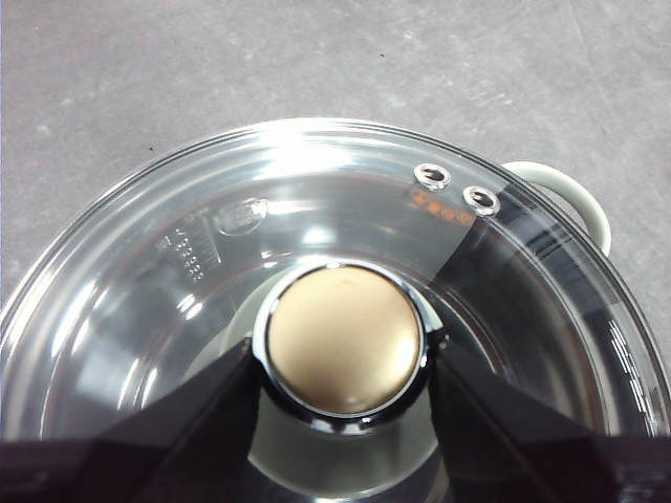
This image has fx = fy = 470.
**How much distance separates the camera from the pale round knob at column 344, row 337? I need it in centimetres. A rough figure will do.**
11 centimetres.

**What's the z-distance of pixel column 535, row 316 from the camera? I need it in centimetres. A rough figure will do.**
20 centimetres.

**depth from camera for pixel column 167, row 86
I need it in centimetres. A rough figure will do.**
41 centimetres.

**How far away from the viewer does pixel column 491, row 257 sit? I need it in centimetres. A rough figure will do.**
20 centimetres.

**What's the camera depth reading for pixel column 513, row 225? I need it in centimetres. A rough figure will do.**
20 centimetres.

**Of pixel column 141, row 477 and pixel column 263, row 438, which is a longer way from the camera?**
Pixel column 263, row 438.

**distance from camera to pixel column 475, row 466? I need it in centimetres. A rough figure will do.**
9 centimetres.

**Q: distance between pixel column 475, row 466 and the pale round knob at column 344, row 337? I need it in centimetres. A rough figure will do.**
4 centimetres.

